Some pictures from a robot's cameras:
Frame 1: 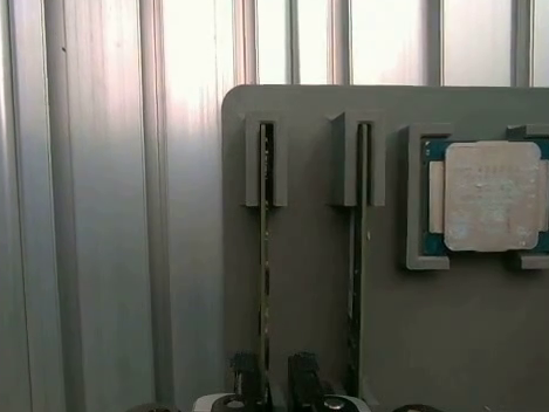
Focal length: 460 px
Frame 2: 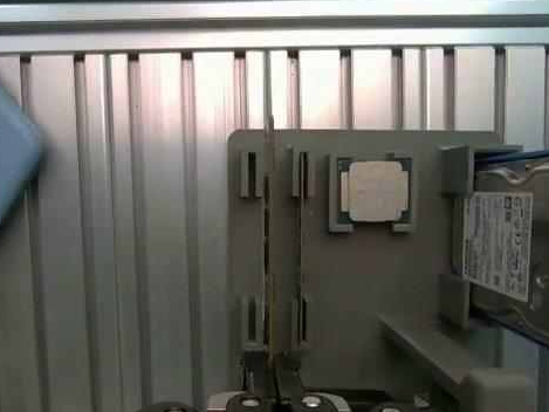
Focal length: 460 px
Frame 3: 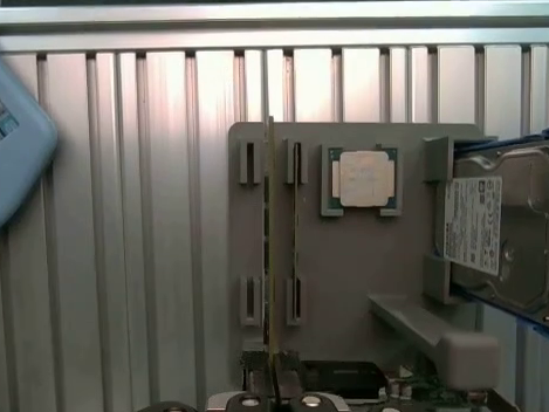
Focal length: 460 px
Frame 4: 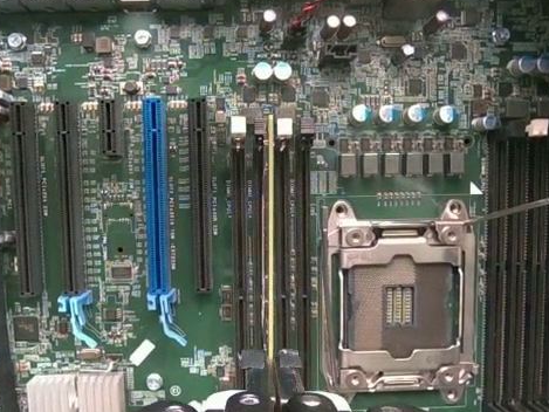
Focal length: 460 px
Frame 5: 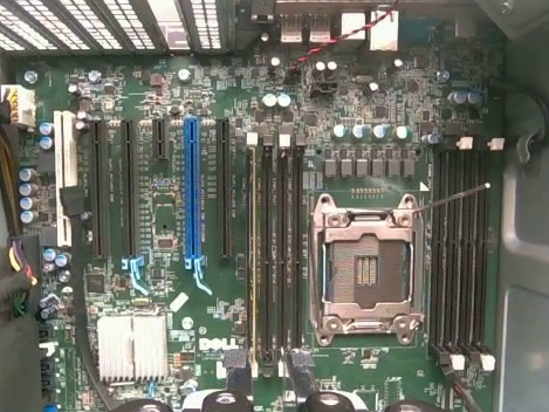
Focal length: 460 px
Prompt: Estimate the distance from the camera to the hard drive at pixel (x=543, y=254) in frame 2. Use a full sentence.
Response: The hard drive at pixel (x=543, y=254) in frame 2 is at a depth of 25.0 centimeters.

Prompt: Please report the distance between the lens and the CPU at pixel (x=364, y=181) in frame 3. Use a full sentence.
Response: The CPU at pixel (x=364, y=181) in frame 3 has a depth from the camera of 36.5 centimeters.

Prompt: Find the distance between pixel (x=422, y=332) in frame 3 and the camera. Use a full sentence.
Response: The distance from the camera to pixel (x=422, y=332) in frame 3 is 28.7 centimeters.

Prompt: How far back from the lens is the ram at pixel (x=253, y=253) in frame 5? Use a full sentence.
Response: From where the picture was taken, the ram at pixel (x=253, y=253) in frame 5 is about 29.4 centimeters away.

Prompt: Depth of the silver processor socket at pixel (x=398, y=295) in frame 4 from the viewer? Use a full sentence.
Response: Looking through the camera, the silver processor socket at pixel (x=398, y=295) in frame 4 is about 22.9 centimeters away.

